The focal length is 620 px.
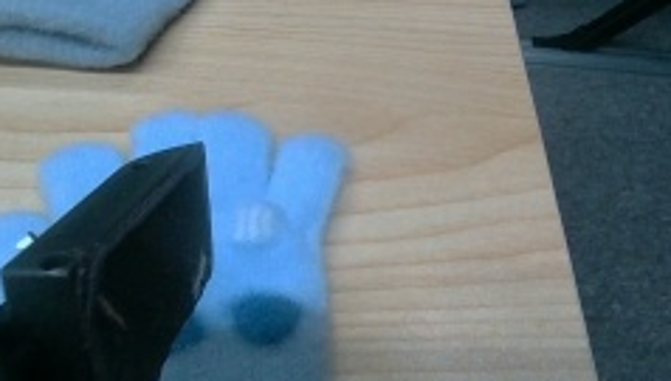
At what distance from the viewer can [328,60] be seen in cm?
20.4

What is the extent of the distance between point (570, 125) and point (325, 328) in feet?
3.493

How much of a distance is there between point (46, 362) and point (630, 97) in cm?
125.1

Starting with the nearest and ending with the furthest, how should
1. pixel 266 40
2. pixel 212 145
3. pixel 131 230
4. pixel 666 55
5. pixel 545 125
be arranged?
pixel 131 230 < pixel 212 145 < pixel 266 40 < pixel 545 125 < pixel 666 55

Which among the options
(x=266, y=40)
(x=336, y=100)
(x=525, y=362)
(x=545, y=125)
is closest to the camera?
(x=525, y=362)

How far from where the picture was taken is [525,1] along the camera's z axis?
4.477ft

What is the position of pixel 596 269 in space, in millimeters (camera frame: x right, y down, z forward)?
(381, 115, 872)

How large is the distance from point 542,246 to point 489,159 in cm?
3.2

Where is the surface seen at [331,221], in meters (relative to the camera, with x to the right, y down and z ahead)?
(-0.001, 0.008, 0.159)

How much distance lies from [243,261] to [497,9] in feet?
0.493

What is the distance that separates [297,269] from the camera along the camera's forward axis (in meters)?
0.137

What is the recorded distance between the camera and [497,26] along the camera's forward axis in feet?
0.727

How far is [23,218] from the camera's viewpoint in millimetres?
149

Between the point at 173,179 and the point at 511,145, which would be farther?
the point at 511,145

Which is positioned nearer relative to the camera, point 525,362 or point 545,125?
point 525,362

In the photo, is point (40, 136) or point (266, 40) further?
point (266, 40)

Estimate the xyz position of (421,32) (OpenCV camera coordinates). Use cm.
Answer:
(3.1, -5.7, 21.7)

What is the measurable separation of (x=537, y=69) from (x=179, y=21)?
1095mm

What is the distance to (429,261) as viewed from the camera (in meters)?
0.150

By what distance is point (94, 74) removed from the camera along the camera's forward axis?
0.198 metres

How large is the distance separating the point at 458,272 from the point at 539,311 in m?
0.021

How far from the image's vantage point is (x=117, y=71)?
20.0cm

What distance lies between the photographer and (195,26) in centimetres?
21.8
